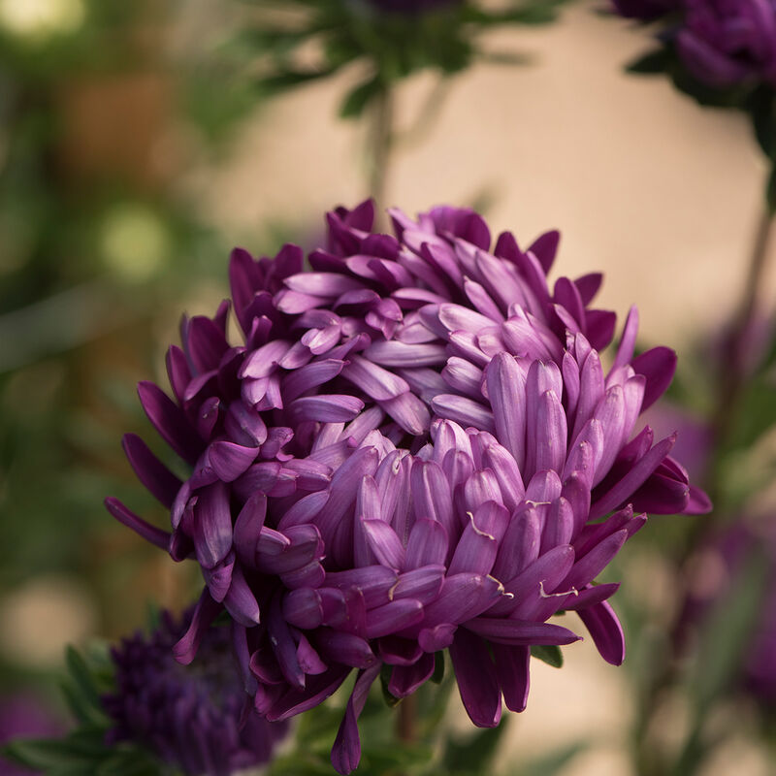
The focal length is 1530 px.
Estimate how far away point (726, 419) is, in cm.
33.2
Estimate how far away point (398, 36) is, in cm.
32.0
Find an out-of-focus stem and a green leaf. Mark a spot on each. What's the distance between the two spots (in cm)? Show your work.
Out-of-focus stem: at (380, 146), depth ≈ 33.5 cm
Green leaf: at (81, 677), depth ≈ 27.5 cm
Difference in the image plane ≈ 11.8 cm
Depth difference = 33.5 - 27.5 = 6.0 cm
Distance = sqrt(difference in the image plane^2 + depth difference^2) = sqrt(11.8^2 + 6.0^2) = 13.2 cm
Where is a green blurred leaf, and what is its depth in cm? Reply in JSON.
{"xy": [728, 632], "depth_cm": 34.9}
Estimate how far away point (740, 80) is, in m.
0.283
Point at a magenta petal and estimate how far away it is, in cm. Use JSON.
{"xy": [521, 631], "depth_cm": 23.0}
